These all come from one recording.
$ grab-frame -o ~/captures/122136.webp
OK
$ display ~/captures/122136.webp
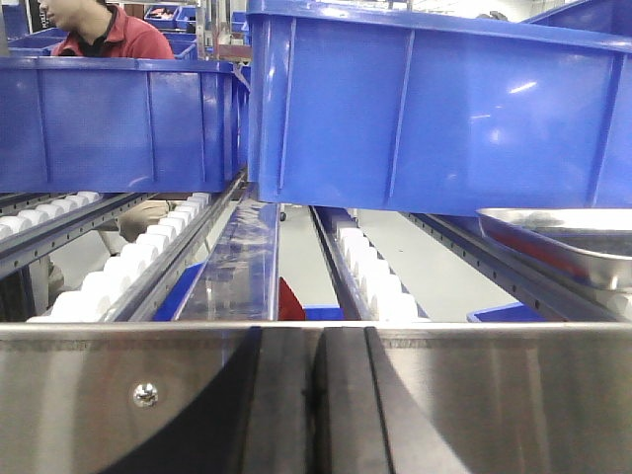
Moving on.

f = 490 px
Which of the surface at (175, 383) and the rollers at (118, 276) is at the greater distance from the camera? rollers at (118, 276)
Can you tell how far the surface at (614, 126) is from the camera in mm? 441
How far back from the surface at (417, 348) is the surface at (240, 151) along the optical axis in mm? 636
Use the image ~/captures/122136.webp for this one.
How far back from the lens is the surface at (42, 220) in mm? 540
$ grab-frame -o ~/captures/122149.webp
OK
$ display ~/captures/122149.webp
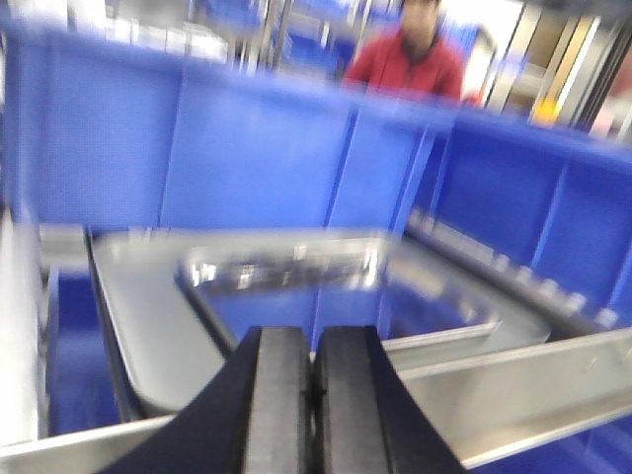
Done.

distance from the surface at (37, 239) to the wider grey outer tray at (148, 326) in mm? 145
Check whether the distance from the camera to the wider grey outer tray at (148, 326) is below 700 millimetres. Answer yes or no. Yes
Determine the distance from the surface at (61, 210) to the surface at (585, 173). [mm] 539
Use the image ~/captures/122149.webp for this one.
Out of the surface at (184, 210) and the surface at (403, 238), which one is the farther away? surface at (403, 238)
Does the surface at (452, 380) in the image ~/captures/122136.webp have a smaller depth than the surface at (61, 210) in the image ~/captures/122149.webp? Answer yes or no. Yes
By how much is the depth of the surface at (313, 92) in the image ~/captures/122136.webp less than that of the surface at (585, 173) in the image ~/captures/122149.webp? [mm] 127
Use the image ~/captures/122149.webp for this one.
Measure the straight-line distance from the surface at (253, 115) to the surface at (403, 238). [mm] 274
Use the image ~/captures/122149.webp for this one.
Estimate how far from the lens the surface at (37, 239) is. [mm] 390
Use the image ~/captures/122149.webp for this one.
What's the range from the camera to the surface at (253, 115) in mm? 458
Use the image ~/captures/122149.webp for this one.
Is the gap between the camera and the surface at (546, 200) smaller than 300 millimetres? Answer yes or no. No
